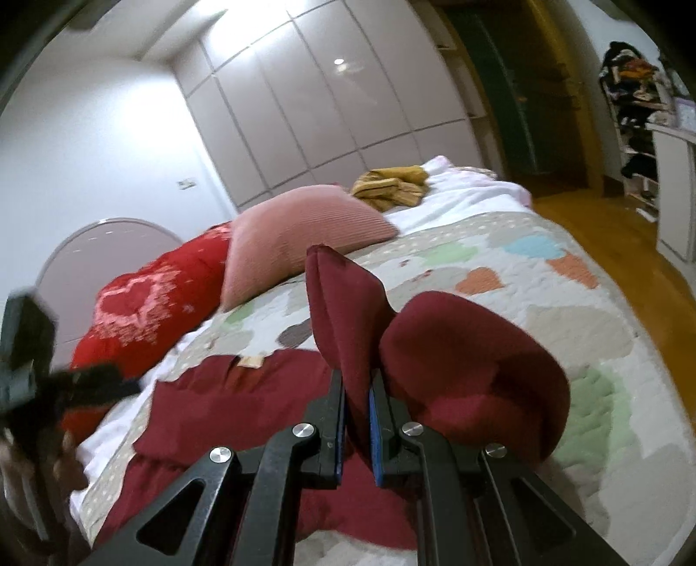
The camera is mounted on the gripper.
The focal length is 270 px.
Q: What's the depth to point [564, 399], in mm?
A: 96 millimetres.
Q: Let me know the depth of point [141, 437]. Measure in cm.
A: 27.8 centimetres.
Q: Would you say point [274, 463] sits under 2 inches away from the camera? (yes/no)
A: No.
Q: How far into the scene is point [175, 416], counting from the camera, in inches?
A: 11.6 inches.
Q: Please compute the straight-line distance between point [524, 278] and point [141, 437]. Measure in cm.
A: 57.3 centimetres.
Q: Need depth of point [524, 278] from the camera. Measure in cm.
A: 27.3 centimetres.
